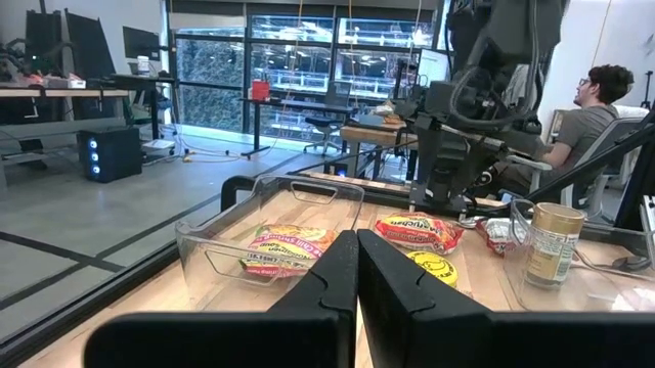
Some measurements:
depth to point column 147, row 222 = 8ft
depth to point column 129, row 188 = 10ft
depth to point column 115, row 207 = 9ft
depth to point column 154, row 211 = 9ft
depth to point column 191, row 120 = 17ft
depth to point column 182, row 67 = 17ft
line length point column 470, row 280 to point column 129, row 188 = 11ft
